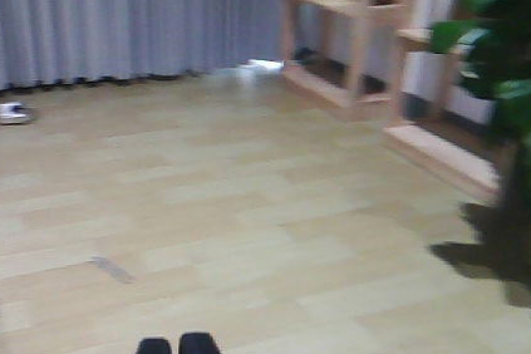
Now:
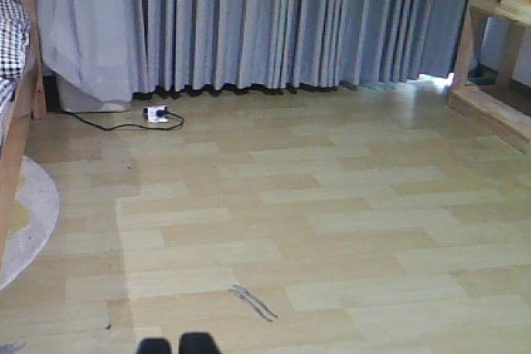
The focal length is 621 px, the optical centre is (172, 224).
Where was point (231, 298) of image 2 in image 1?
[91, 268]
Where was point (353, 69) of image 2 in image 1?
[193, 58]
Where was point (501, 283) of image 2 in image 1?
[321, 228]
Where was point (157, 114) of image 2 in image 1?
[10, 110]
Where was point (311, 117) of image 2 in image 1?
[159, 103]
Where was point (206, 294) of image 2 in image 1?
[67, 268]
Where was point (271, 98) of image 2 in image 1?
[121, 88]
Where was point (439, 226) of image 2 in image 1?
[271, 188]
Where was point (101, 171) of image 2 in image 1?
out of view
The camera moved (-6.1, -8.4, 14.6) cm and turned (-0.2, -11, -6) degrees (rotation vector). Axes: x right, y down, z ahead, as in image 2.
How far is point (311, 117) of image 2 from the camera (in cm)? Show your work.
Same point in image 1: (159, 103)
Lens distortion: small
Corrected for the turn = (159, 103) rotated by (0.2, 11, 6) degrees = (292, 104)
Disparity in x = 292 - 311 = -19 px
Pixels from centre = 292 - 172 = 120 px
Depth = (focal length × move right - pixels from centre × move ahead) / disparity = (621 × (-6.1) - 120 × 14.6) / (-19) = (-3788.1 - 1752) / (-19) = -5540.1 / (-19) = 291.6 cm
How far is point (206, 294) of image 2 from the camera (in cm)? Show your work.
Same point in image 1: (67, 268)
Lens distortion: small
Corrected for the turn = (67, 268) rotated by (0.2, 11, 6) degrees = (183, 260)
Disparity in y = 260 - 294 = -34 px
Pixels from centre = 260 - 224 = 36 px
Depth = (focal length × move down - pixels from centre × move ahead) / disparity = (621 × (-8.4) - 36 × 14.6) / (-34) = (-5216.4 - 525.6) / (-34) = -5742 / (-34) = 168.9 cm
